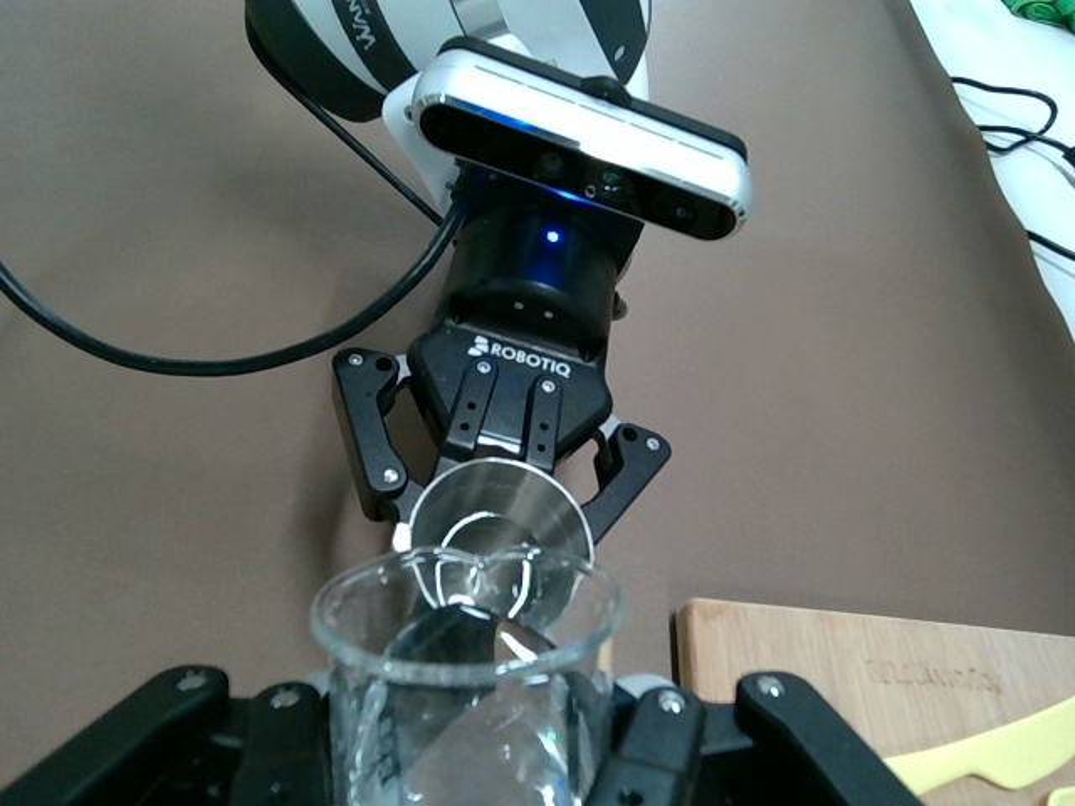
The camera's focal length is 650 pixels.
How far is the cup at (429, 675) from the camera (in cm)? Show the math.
Physical size ≈ 4.6 cm
Opposite edges: (330, 675), (610, 675)
Size in pixels = 610 - 330 = 280 px
Distance from the camera = focal length * physical size / size in pixels = 650 * 4.6 / 280 = 10.7 cm
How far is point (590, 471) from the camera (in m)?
0.340
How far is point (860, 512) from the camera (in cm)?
36.1
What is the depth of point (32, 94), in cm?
41.3
